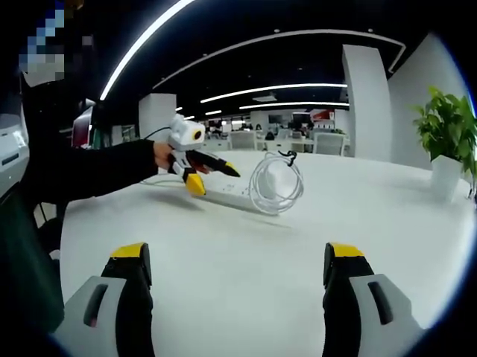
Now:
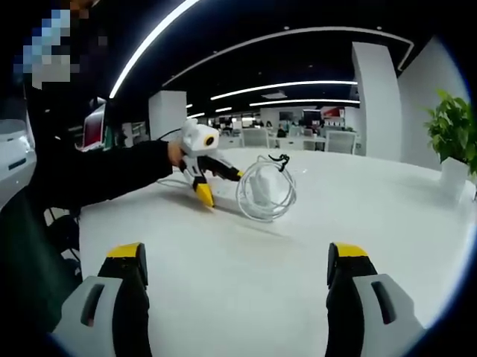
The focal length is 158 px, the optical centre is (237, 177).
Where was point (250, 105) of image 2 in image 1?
[239, 108]
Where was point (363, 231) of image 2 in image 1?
[344, 235]
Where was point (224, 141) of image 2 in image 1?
[213, 144]
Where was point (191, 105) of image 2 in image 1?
[181, 108]
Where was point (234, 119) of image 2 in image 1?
[224, 122]
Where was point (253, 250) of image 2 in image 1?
[218, 253]
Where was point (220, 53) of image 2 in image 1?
[210, 56]
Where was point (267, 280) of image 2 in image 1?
[227, 285]
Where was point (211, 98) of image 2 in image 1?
[201, 101]
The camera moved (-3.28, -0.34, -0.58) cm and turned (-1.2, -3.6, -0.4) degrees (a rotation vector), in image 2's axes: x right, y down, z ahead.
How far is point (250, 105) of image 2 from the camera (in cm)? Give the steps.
Match in image 1: (239, 108)
Lens distortion: too large to triangulate
Estimated depth ≈ 502.2 cm
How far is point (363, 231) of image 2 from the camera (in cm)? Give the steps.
Match in image 1: (344, 235)
Lens distortion: too large to triangulate
Estimated depth ≈ 18.7 cm
